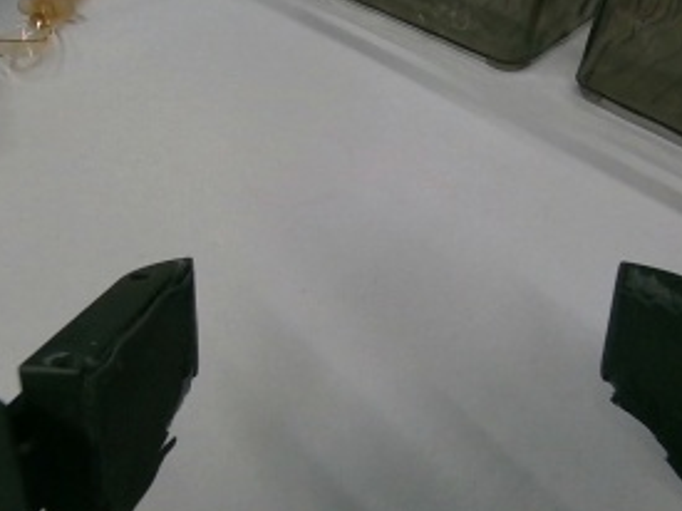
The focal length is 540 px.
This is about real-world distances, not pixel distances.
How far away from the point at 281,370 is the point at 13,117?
0.168 metres

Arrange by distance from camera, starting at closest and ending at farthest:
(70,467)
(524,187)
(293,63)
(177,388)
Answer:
(70,467)
(177,388)
(524,187)
(293,63)

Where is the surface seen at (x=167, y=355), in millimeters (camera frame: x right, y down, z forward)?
(-25, 15, 80)

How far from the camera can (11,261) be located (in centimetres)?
17.0

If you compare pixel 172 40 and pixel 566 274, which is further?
pixel 172 40

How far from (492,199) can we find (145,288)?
0.121 meters

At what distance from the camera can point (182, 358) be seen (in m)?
0.085

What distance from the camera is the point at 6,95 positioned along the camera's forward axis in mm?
232

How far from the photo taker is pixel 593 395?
0.128m

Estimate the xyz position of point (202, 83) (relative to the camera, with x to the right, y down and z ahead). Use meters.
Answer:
(-0.058, -0.072, 0.226)

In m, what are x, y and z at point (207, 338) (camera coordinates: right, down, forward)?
(-0.036, 0.022, 0.146)

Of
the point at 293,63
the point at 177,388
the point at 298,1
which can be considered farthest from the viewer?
the point at 298,1

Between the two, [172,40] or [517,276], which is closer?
[517,276]

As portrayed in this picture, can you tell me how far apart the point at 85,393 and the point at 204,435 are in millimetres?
74

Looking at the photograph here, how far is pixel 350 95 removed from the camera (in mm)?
212

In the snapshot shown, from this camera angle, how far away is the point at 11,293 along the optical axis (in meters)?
0.162

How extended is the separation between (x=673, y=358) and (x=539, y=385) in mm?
55

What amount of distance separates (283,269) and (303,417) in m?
0.046

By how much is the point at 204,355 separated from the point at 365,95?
0.399 feet

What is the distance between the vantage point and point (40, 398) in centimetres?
6.1

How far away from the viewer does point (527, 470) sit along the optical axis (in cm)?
11.8

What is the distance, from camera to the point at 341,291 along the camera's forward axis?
0.153 meters
